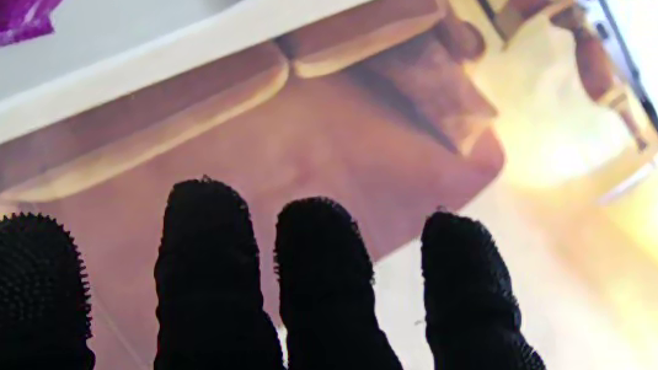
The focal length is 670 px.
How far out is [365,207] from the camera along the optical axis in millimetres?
937

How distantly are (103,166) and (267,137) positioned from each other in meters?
0.202

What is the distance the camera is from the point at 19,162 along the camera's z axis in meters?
0.769

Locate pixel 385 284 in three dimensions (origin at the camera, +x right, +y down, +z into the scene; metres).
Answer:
(0.081, 0.138, 0.925)

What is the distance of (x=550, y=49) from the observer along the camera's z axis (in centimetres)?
115.8

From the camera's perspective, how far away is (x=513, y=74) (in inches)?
43.48

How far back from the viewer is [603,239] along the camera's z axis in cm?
110.6

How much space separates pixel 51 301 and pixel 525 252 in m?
0.993

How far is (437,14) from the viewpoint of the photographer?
105.6 centimetres

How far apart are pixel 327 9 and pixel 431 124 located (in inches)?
12.12

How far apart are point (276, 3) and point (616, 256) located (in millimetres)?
786

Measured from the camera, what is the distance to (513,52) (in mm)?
1116

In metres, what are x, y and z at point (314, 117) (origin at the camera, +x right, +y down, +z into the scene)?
(-0.017, -0.092, 0.931)

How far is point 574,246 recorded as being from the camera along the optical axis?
1079mm

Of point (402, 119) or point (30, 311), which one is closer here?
point (30, 311)

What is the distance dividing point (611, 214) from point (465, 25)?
0.417 metres

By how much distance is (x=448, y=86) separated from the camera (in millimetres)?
1036

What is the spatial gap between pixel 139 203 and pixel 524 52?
68.2 centimetres

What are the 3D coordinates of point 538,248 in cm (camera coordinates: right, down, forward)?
(33.6, 10.2, 104.5)
